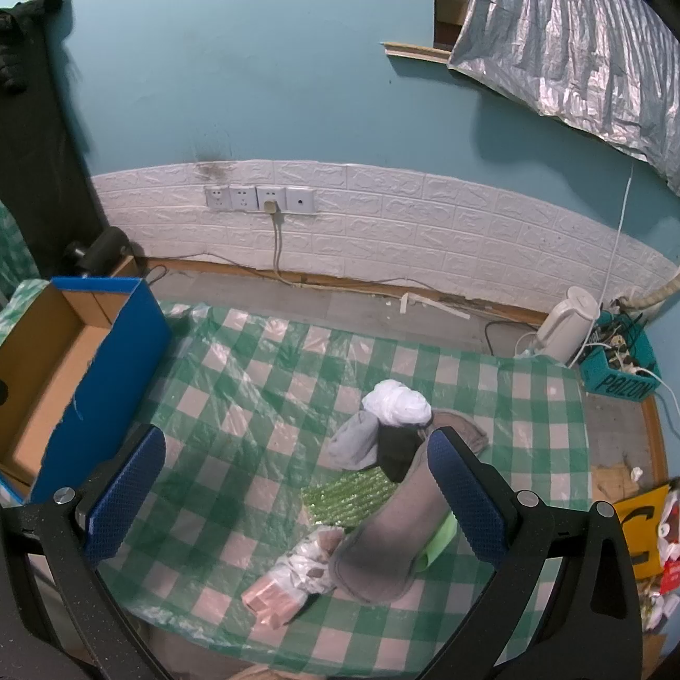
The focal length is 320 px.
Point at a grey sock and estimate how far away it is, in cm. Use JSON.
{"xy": [352, 441], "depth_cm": 31.6}
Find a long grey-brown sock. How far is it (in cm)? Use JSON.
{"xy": [392, 529], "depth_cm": 22.6}
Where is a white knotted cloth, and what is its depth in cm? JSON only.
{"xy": [400, 405], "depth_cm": 30.7}
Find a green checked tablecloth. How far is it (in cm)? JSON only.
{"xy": [256, 377], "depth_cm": 40.7}
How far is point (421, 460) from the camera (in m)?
0.268
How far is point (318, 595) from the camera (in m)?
0.241
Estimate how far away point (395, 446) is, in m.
0.307
